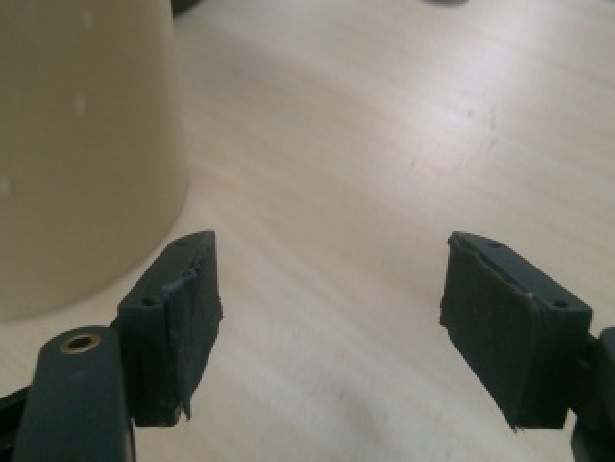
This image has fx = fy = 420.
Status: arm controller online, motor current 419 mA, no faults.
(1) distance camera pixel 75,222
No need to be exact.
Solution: 139 millimeters
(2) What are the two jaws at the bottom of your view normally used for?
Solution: Gripping and holding objects
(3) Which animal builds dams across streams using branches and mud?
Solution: The beaver
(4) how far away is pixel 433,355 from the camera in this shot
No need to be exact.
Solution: 161 millimeters
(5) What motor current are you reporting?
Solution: The motor current is 419 mA.
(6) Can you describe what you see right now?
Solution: I see my two open gripper fingers above a pale wood-grain surface, with a large smooth beige object with a curved side at the upper left.
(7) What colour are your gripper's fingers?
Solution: Black
